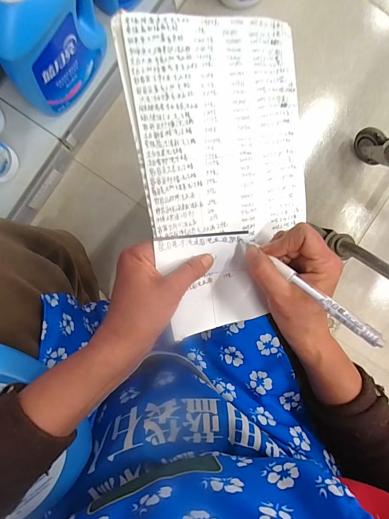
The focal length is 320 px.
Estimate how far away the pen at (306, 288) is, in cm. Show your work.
Edge pixels: (238, 240), (384, 345)
True size across the view ≈ 14.8 cm
Size in pixels = √((384 − 238)² + (345 − 240)²) = 180 px
Depth = focal length × true size ÷ size in pixels = 320 × 14.8 ÷ 180 = 26.3 cm
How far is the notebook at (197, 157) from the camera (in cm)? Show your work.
Edge pixels: (196, 14), (252, 319)
True size across the view ≈ 29.0 cm
Size in pixels = √((252 − 196)² + (319 − 14)²) = 310 px
Depth = focal length × true size ÷ size in pixels = 320 × 29.0 ÷ 310 = 29.9 cm
